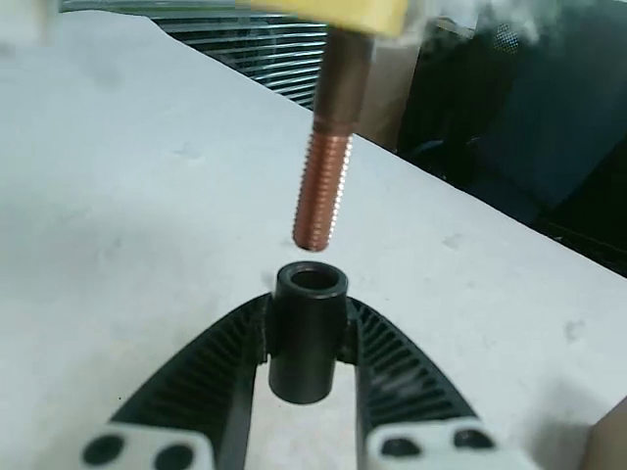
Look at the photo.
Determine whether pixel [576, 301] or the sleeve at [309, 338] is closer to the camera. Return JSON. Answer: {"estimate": "sleeve at [309, 338]"}
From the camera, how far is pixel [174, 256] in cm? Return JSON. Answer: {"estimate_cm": 29.1}
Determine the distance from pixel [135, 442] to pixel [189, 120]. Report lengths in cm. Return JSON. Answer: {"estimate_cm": 40.9}
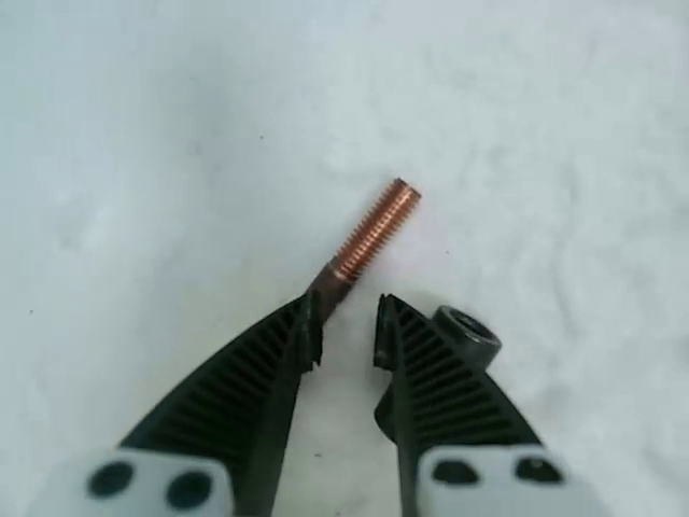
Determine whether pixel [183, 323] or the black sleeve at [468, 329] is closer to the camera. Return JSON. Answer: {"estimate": "black sleeve at [468, 329]"}
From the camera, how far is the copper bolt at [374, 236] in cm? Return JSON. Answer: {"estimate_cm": 12.0}
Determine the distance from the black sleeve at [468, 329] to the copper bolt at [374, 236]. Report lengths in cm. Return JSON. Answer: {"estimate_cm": 3.2}
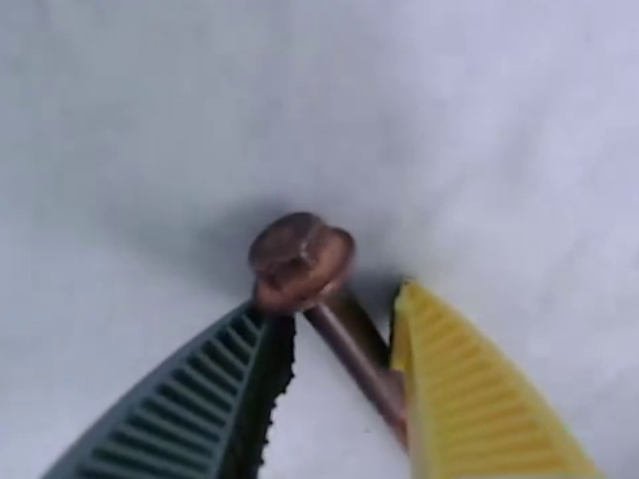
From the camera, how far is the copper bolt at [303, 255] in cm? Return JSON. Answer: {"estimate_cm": 10.9}
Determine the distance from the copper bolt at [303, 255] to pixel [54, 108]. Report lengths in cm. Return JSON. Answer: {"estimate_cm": 5.3}
